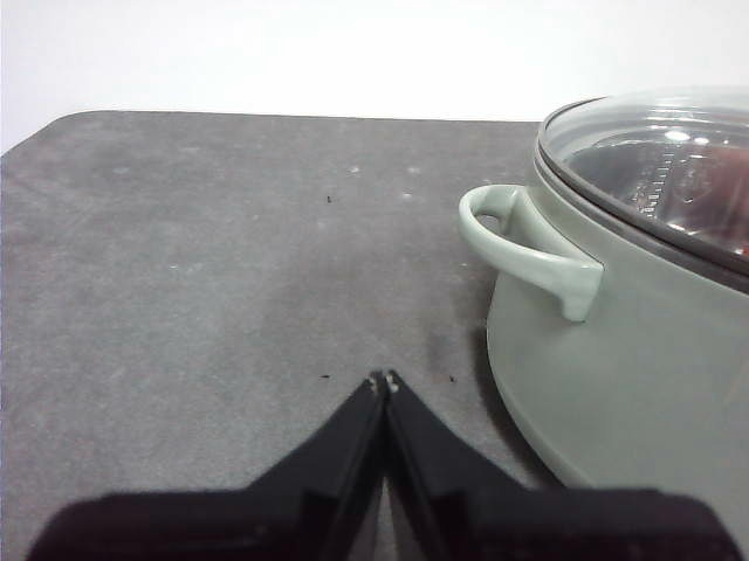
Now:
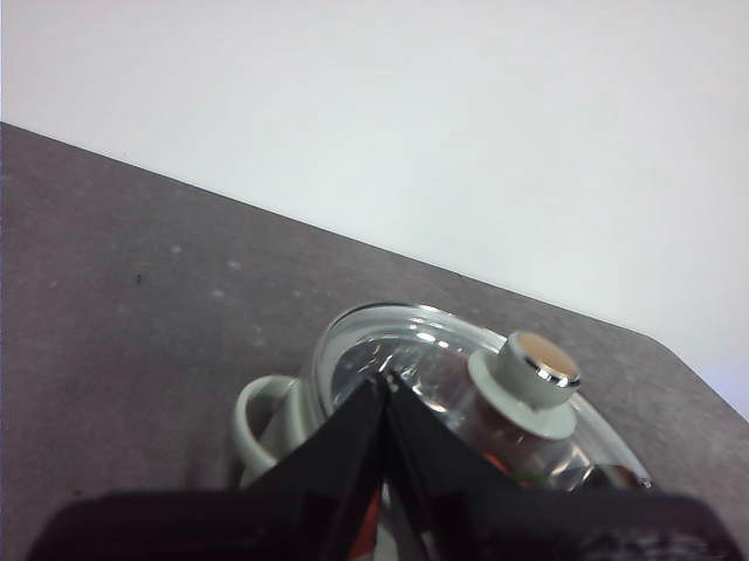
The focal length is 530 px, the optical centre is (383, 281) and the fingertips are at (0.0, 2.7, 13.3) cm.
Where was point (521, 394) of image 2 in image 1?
out of view
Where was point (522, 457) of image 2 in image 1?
out of view
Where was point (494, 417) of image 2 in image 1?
out of view
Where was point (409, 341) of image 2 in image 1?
[657, 144]
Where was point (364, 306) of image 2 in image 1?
[579, 104]
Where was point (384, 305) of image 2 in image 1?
[608, 103]
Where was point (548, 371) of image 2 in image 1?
out of view
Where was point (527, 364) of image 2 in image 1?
out of view
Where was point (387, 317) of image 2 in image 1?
[615, 118]
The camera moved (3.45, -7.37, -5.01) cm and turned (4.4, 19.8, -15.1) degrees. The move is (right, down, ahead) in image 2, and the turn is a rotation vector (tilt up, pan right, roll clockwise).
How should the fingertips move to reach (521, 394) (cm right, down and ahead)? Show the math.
Match in image 1: out of view, so can't triangulate
Depth by eye ≈ 29.1 cm
Right of the camera = (x - centre x) × depth / focal length = (521 - 383) × 29.1 / 530 = 7.6 cm
Down from the camera = (y - centre y) × depth / focal length = (394 - 281) × 29.1 / 530 = 6.2 cm
Offset = (right, down, depth) - fingertips = (7.6, 6.2, 29.1) - (0.0, 2.7, 13.3) = (7.6, 3.5, 15.8) cm
Would the fingertips close on that exact spot? no
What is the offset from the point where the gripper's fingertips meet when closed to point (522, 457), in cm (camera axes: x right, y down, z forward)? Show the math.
Match in image 1: out of view, so can't triangulate
Depth by eye ≈ 29.9 cm
Right of the camera = (x - centre x) × depth / focal length = (522 - 383) × 29.9 / 530 = 7.8 cm
Down from the camera = (y - centre y) × depth / focal length = (457 - 281) × 29.9 / 530 = 9.9 cm
Offset = (right, down, depth) - fingertips = (7.8, 9.9, 29.9) - (0.0, 2.7, 13.3) = (7.8, 7.2, 16.6) cm
Would the fingertips close on that exact spot? no
